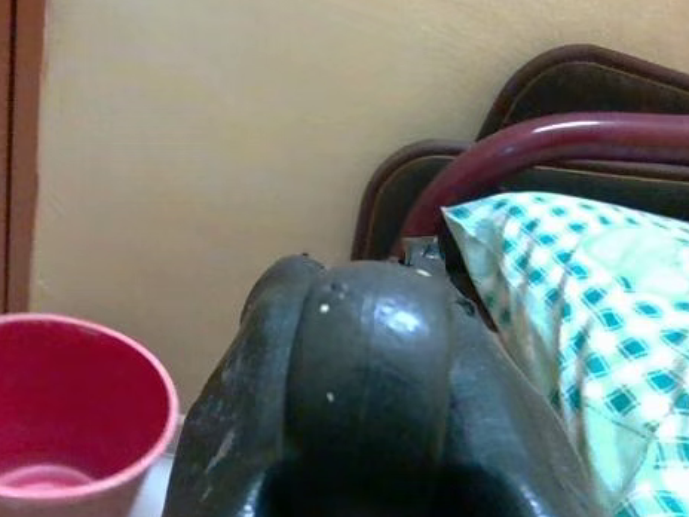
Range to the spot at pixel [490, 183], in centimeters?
I'd say 62.6 centimeters.
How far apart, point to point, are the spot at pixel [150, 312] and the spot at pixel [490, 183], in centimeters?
Looks like 50.7 centimeters.
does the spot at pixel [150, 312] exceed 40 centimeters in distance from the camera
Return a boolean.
true
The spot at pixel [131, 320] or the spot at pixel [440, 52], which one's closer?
The spot at pixel [440, 52].
